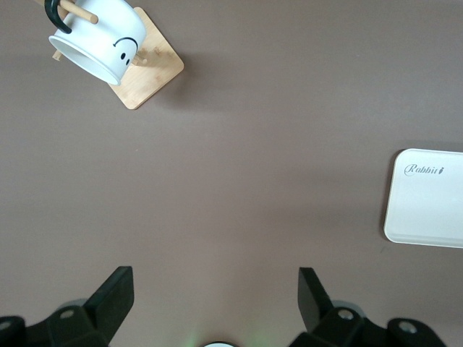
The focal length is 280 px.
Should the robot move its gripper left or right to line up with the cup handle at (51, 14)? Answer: left
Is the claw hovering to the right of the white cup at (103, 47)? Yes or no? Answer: Yes
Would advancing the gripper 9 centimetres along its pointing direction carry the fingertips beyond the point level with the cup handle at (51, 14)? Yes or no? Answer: No
